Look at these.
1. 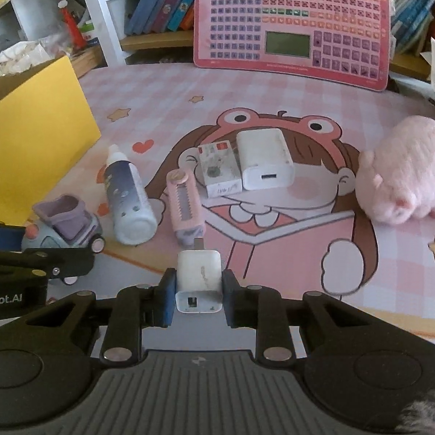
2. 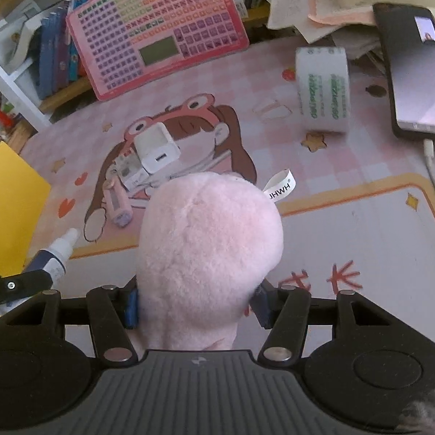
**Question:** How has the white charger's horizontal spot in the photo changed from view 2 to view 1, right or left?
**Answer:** Right

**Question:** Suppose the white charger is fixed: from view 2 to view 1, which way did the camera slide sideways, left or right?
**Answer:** Left

